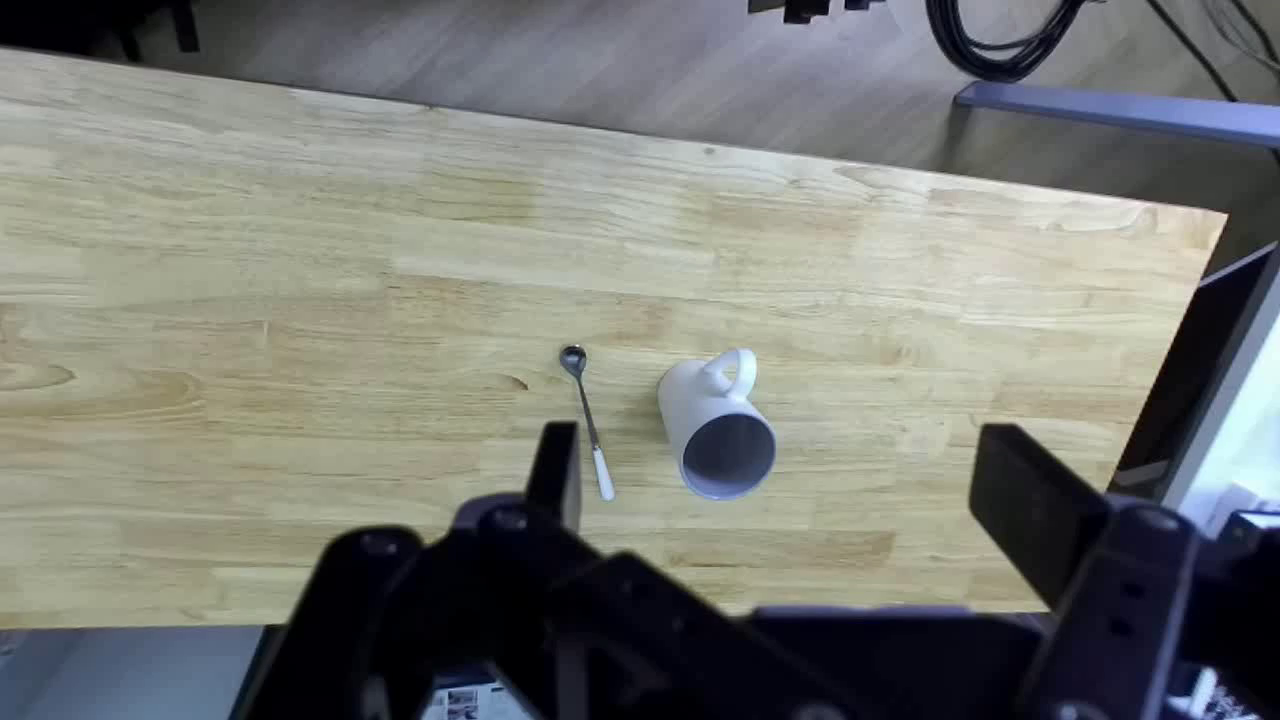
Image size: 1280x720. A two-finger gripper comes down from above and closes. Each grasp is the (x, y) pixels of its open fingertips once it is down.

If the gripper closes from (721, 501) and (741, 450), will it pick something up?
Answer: No

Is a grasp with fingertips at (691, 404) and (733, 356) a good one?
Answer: No

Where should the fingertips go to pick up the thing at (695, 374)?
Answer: [[665, 448], [760, 402]]

